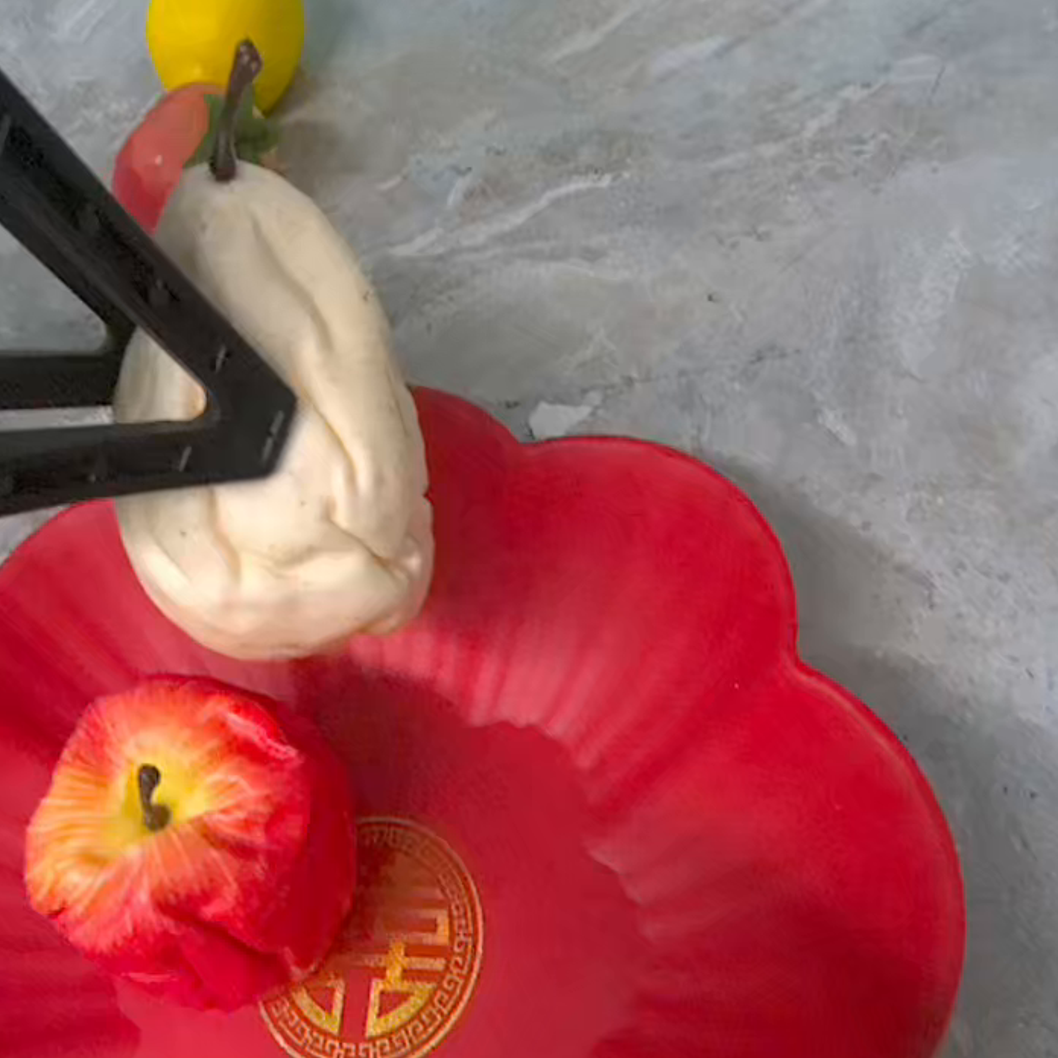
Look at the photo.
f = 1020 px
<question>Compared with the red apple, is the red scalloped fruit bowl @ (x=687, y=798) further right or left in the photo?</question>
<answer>right</answer>
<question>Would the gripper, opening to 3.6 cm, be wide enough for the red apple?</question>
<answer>no</answer>
